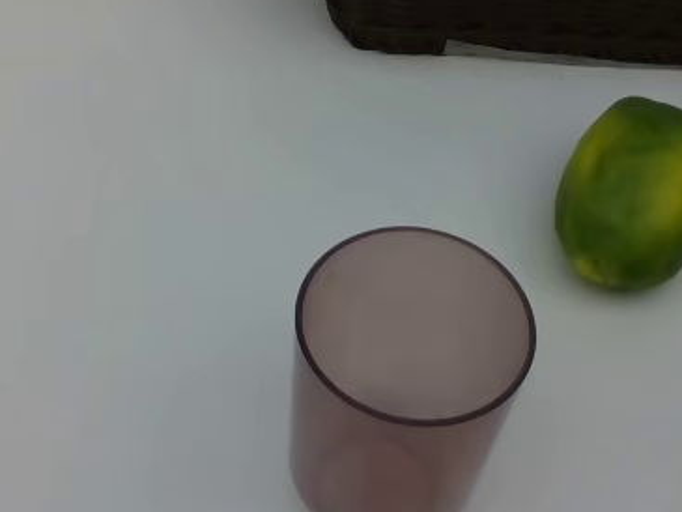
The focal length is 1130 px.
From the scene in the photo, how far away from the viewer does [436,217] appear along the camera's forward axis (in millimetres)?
484

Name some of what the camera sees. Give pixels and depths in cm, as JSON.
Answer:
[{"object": "cup", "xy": [410, 374], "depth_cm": 38.3}]

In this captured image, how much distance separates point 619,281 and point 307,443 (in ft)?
0.53

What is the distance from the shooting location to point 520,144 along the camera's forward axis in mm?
515

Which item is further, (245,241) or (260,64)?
(260,64)

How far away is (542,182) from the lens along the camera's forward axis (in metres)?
0.50

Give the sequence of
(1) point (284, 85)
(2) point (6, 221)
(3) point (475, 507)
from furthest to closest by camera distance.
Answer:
(1) point (284, 85)
(2) point (6, 221)
(3) point (475, 507)

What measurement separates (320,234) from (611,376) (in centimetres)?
13.1

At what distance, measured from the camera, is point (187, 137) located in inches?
19.63

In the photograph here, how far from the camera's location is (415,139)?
20.13 inches

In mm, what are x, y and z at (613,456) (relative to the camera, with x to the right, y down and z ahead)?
(101, 75, 421)

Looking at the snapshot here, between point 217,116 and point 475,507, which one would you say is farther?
point 217,116

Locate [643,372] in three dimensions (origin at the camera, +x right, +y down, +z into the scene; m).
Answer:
(0.118, 0.046, 0.445)

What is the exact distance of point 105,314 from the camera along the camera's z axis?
17.27 inches

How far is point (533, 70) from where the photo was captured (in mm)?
545

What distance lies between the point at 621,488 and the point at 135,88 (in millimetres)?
272

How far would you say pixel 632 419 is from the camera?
1.416 ft

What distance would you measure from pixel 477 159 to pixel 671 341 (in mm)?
117
